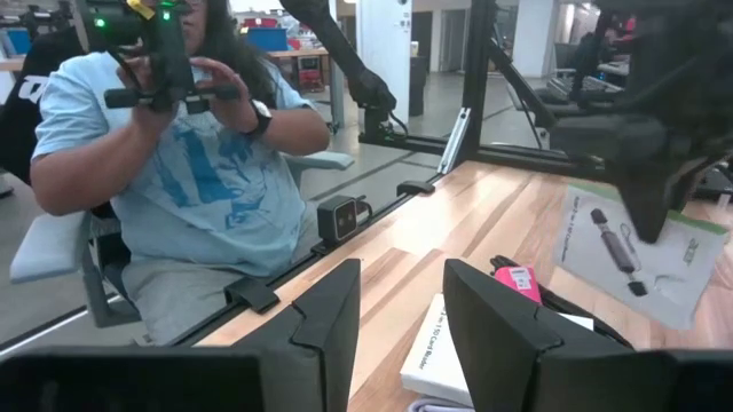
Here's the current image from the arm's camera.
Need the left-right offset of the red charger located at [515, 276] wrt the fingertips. right: 12.1 cm
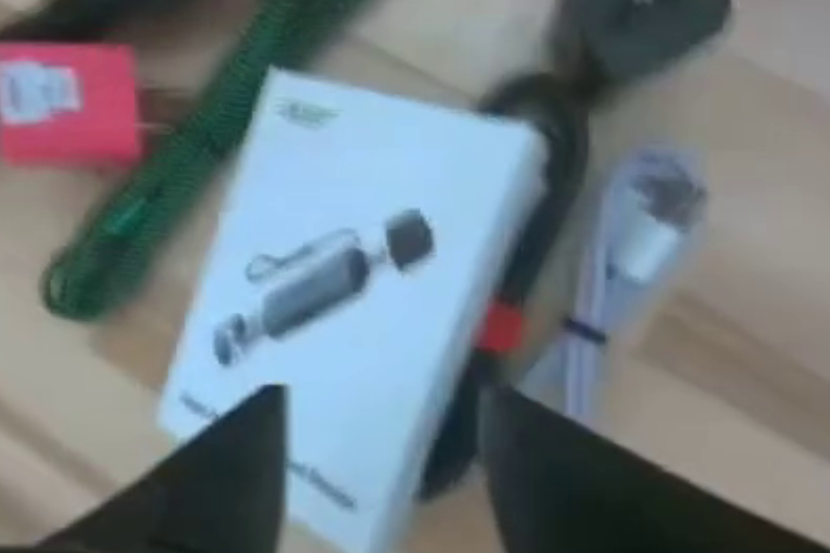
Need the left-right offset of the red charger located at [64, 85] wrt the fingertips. left: 8.3 cm
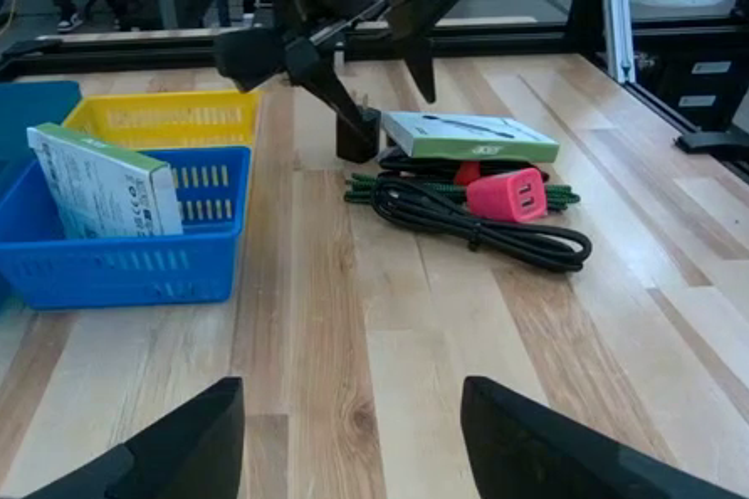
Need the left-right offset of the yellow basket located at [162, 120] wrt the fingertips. left: 14.1 cm
